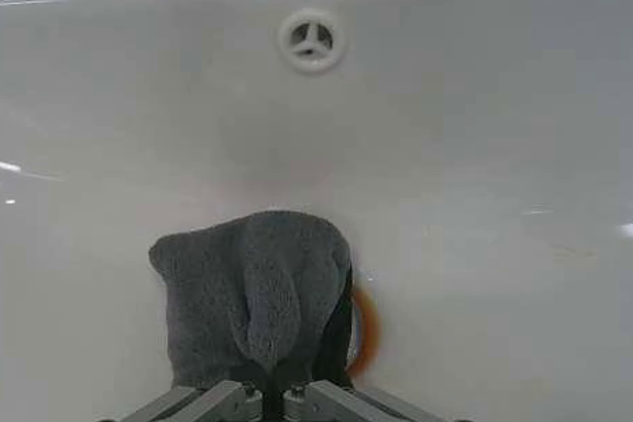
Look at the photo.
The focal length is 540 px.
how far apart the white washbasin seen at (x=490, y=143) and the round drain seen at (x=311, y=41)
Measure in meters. 0.095
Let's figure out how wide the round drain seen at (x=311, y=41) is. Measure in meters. 0.027
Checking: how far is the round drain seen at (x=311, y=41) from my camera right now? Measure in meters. 0.227
